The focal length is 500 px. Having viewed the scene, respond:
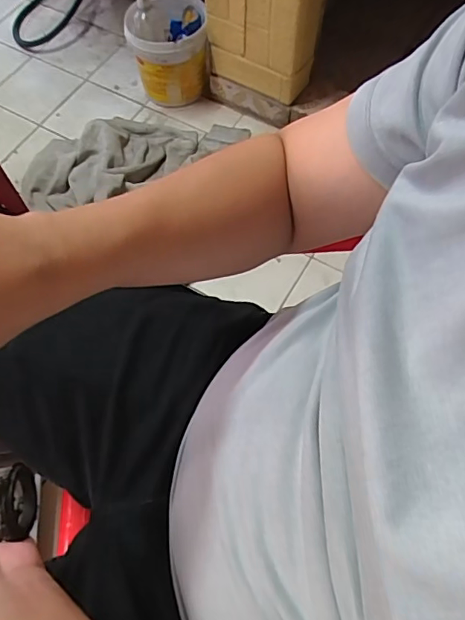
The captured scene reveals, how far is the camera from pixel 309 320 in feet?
1.11

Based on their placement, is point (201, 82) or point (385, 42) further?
point (385, 42)

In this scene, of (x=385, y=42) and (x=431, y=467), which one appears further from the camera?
(x=385, y=42)

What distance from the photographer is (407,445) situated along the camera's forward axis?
19.2cm

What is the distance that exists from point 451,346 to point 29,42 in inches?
56.61

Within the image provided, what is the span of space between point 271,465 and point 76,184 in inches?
37.63

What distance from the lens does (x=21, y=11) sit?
1276 millimetres

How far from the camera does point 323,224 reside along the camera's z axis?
34.5 cm

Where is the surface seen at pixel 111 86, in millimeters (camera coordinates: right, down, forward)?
(-314, -577, 1253)

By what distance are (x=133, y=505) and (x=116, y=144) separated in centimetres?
93.8

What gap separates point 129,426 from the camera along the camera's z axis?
16.05 inches

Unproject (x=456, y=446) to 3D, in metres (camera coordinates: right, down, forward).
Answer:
(0.082, 0.050, 0.188)

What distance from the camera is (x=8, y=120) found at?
118.1cm

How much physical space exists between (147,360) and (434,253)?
268 mm

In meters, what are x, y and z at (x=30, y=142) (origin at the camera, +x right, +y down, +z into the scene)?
(-0.488, -0.405, 1.165)

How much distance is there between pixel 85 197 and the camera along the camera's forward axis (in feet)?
3.54

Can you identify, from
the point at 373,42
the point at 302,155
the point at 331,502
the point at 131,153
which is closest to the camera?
the point at 331,502

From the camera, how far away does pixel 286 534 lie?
0.855 ft

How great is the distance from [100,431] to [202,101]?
1.06 m

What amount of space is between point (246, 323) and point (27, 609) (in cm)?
26.1

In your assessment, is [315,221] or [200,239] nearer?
[200,239]

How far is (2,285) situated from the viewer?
0.20m

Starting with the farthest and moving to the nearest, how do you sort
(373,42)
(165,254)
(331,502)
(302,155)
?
1. (373,42)
2. (302,155)
3. (165,254)
4. (331,502)
